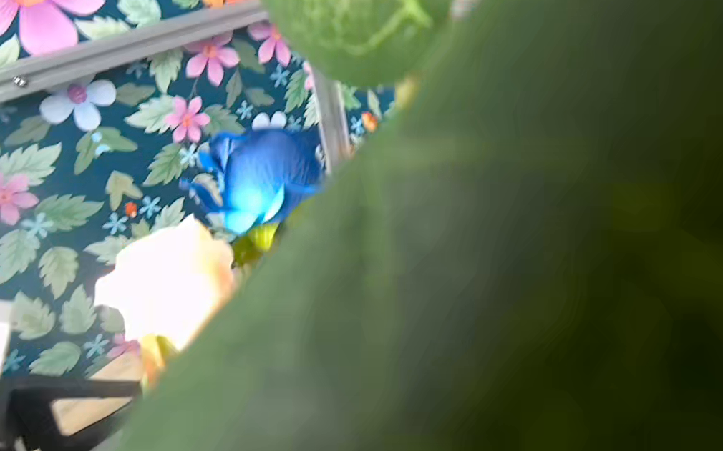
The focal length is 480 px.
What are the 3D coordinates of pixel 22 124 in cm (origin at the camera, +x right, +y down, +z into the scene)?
(-40.2, -11.3, 61.8)

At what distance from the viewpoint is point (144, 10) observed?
0.660m

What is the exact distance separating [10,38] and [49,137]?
0.361ft

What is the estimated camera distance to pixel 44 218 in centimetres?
66.8

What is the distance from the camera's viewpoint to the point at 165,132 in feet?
2.399

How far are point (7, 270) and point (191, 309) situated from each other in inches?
24.08

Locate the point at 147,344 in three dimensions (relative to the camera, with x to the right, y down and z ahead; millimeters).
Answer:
(-80, 42, 189)

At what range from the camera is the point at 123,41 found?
0.646 metres

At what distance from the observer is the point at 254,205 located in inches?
8.53

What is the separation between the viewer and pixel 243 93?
2.591 feet

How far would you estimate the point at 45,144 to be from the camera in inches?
25.18

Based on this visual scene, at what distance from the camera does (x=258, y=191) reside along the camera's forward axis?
21.8cm

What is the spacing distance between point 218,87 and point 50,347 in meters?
0.426

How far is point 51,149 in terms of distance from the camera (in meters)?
0.646

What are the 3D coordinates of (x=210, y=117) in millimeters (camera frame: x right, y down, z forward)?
(-227, -155, 767)
